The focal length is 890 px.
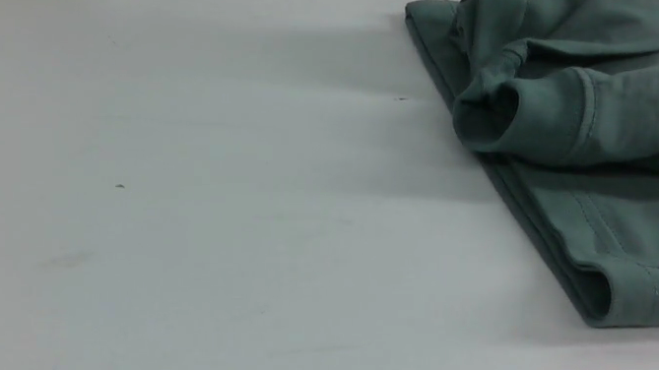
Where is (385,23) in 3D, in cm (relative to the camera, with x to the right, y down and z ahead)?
(2.9, -8.7, 49.4)

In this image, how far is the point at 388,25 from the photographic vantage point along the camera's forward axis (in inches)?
19.38

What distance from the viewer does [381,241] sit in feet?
1.14

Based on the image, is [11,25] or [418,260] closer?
[418,260]

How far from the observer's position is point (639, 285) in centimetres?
30.7

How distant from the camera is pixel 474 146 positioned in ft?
1.26

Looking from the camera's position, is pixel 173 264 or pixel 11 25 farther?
pixel 11 25

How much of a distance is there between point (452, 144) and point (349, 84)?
0.215 ft

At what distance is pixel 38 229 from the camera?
1.106ft

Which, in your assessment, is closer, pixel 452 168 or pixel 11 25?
pixel 452 168

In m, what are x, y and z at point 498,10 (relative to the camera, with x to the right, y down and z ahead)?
(0.074, -0.077, 0.417)

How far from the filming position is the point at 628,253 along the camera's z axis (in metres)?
0.34

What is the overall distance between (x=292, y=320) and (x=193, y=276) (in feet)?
0.14

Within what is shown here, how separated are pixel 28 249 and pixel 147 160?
0.236 ft

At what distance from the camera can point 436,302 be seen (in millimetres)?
322

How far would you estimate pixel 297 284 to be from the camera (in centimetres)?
32.4

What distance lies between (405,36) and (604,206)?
16.2 cm

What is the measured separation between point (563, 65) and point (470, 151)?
5.2 centimetres

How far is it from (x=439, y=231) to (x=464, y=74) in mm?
113

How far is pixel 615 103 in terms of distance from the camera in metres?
0.36

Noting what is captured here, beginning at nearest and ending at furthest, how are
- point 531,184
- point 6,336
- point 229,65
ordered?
point 6,336 → point 531,184 → point 229,65

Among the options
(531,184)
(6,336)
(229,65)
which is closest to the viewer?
(6,336)

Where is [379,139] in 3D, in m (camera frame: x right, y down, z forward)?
(0.022, -0.020, 0.402)
